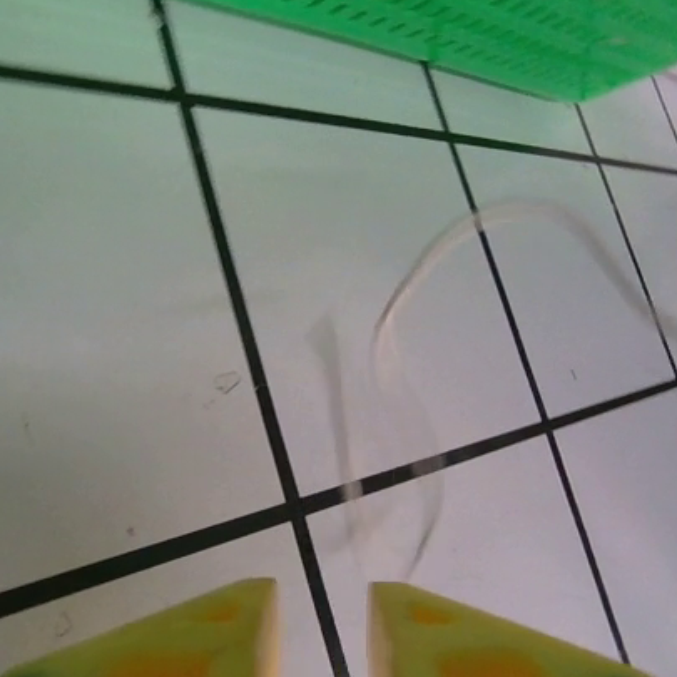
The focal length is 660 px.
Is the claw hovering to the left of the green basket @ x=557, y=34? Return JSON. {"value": true}
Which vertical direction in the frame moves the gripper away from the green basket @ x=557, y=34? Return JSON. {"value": "down"}
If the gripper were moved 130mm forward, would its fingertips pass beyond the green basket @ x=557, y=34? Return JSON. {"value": false}
